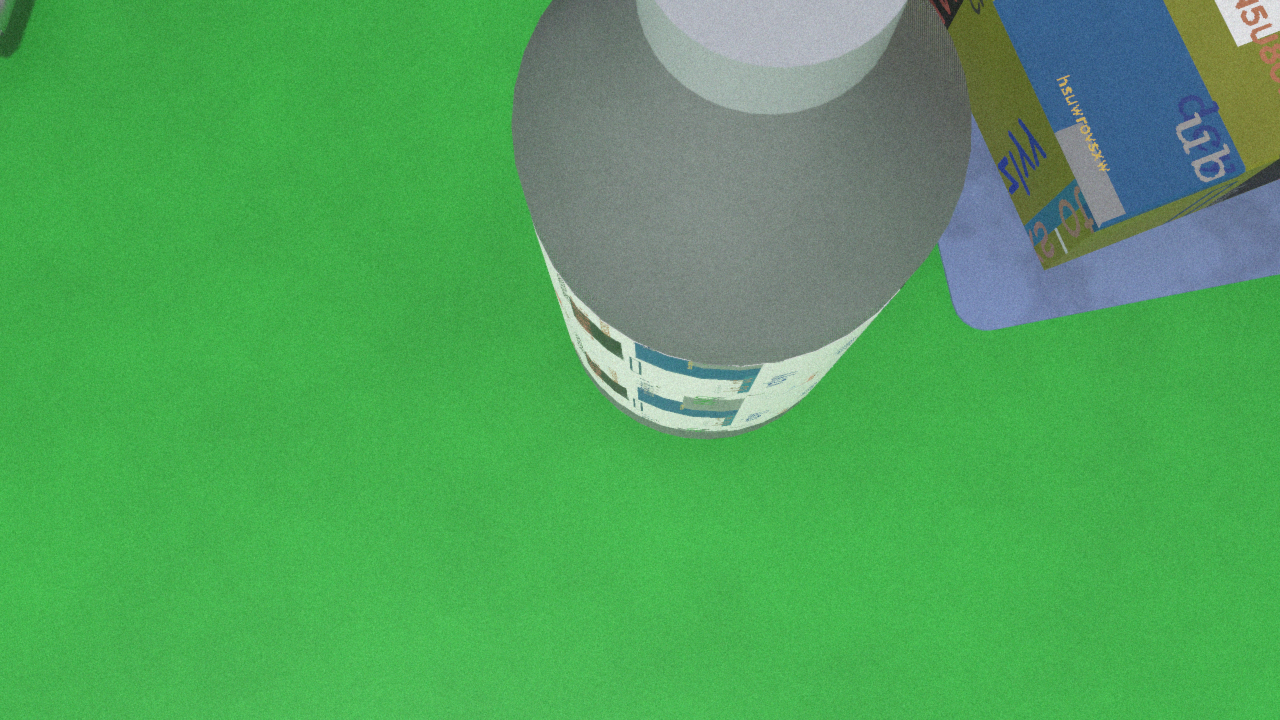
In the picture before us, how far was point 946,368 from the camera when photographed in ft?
0.98

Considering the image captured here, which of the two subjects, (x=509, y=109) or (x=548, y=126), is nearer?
(x=548, y=126)

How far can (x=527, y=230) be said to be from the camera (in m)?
0.31

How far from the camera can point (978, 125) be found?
30.7cm

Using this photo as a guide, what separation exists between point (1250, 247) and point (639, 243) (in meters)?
0.20

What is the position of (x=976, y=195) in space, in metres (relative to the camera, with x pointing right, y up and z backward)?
(0.083, 0.040, -0.305)

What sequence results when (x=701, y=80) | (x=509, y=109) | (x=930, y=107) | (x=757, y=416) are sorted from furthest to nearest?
1. (x=509, y=109)
2. (x=757, y=416)
3. (x=930, y=107)
4. (x=701, y=80)

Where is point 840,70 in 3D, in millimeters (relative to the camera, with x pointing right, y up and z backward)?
(21, 30, -130)

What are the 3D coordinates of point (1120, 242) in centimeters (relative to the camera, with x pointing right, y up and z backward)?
(11.7, 2.9, -30.3)

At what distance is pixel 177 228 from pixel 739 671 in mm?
173

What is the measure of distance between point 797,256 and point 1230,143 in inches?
5.99

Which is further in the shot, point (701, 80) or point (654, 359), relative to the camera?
point (654, 359)

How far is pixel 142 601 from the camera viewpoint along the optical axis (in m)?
0.29

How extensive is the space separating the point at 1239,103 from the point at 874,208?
0.15 metres

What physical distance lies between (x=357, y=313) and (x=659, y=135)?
168 mm

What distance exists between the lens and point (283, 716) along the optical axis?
0.29m

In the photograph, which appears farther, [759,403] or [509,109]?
[509,109]

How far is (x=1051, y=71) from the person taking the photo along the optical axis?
0.27m

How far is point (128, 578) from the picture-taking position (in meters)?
0.29

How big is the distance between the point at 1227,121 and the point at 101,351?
0.26m

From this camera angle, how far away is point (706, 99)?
0.14 meters

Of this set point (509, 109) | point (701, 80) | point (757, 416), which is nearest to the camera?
point (701, 80)

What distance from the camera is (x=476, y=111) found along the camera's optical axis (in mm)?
311
